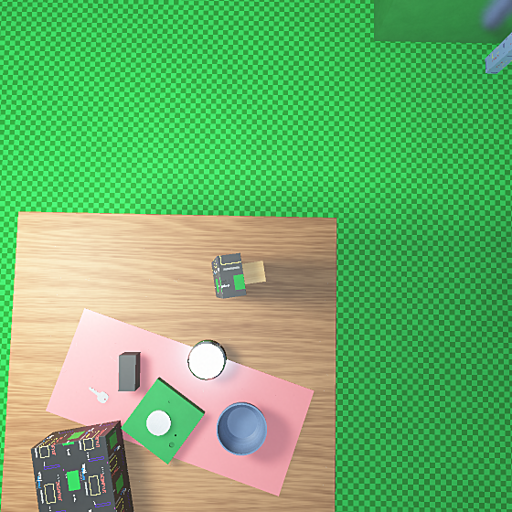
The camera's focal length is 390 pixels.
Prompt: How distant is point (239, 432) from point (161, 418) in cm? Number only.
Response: 17.7

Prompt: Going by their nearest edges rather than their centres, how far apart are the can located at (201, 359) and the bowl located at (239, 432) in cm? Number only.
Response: 6.6

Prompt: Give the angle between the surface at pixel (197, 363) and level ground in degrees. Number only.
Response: 0

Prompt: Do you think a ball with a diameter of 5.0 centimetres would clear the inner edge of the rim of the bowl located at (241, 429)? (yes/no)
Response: yes

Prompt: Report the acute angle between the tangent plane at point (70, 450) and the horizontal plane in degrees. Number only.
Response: 0

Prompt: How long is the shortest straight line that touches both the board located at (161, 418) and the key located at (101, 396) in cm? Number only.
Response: 6.4

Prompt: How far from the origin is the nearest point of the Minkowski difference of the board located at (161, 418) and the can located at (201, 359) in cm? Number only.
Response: 5.8

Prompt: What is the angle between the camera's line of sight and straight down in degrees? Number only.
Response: 4

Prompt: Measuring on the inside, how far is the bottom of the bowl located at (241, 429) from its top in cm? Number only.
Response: 4.0

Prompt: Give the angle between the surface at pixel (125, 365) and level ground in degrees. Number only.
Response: 0

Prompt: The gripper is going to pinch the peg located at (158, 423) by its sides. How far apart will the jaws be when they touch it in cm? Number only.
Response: 5.3

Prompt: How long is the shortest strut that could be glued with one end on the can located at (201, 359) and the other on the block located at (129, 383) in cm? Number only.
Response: 11.4

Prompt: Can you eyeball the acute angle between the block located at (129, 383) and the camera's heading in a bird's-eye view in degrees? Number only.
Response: 1

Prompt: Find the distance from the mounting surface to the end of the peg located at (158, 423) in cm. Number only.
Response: 0.8

